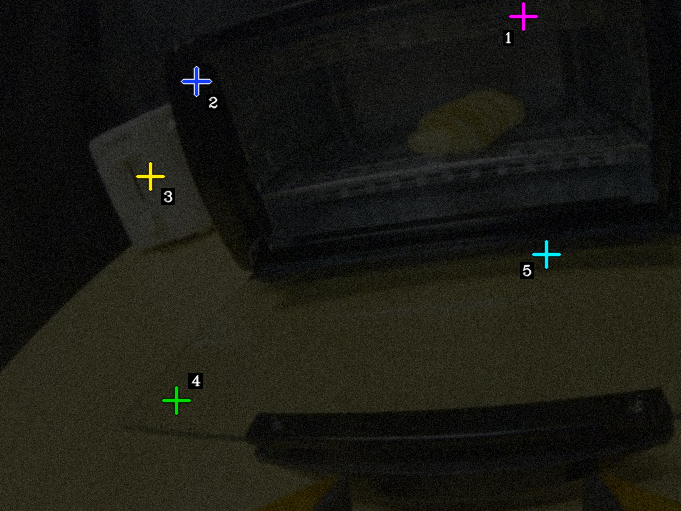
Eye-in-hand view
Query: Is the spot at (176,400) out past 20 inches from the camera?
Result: Nope
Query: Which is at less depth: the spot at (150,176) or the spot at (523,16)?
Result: spot at (523,16)
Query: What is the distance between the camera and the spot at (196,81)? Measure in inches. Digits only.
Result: 10.2
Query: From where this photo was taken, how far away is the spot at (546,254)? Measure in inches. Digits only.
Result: 10.9
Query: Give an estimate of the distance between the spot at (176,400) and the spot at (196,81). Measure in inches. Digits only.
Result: 8.3
